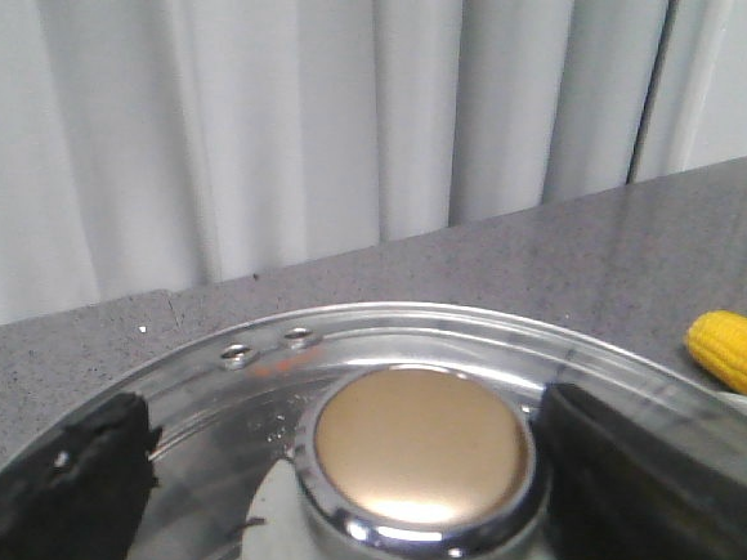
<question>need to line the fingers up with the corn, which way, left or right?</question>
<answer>right</answer>
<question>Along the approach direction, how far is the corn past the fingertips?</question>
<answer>26.4 cm</answer>
